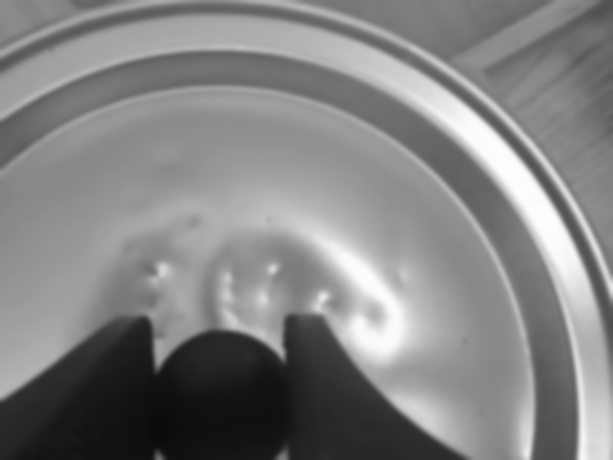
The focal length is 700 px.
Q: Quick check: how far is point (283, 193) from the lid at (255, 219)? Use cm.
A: 0.9 cm
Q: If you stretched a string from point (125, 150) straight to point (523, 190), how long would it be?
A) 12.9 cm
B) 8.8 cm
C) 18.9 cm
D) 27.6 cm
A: B
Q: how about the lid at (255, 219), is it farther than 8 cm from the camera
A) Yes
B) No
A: A
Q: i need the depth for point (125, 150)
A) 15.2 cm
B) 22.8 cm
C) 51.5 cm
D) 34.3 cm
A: A
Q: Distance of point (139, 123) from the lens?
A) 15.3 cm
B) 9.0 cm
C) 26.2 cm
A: A
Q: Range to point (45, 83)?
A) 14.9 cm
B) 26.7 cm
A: A
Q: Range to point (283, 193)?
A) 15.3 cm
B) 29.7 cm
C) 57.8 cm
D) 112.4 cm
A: A
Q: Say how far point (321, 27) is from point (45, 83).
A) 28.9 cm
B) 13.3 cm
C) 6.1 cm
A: C
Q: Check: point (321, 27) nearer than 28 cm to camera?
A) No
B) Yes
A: B
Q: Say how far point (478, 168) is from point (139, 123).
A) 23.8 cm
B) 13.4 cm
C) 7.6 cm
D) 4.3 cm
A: C
